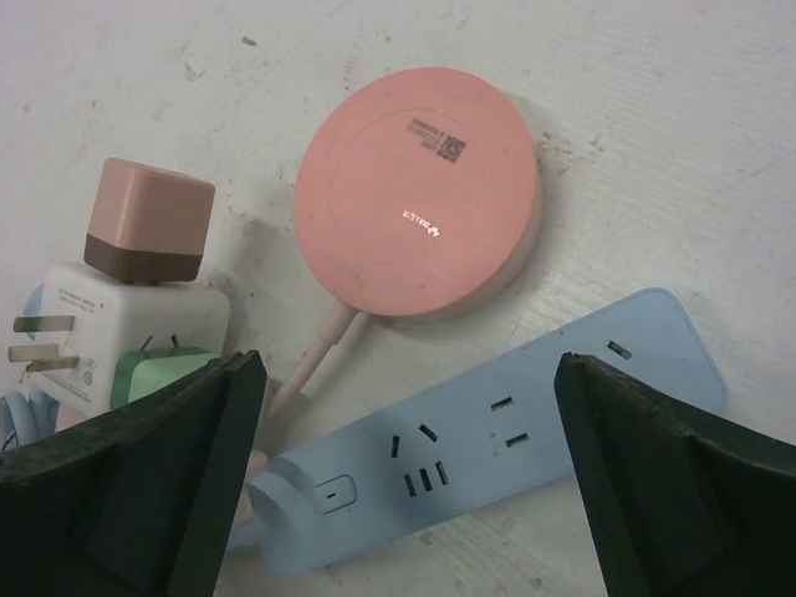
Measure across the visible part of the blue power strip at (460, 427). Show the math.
Physical size ~ 4.3 cm
Edge pixels: (442, 382), (491, 503)
Size in the image = sqrt((491 - 442)**2 + (503 - 382)**2) = 131 px
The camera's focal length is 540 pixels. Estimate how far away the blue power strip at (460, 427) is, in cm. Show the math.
Depth = focal length * physical size / size in the image = 540 * 4.3 / 131 = 17.7 cm
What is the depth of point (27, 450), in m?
0.083
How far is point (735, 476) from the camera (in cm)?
6.9
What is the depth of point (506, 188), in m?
0.193
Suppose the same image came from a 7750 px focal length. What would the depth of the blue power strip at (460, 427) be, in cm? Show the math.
Depth = focal length * physical size / size in the image = 7750 * 4.3 / 131 = 254.4 cm
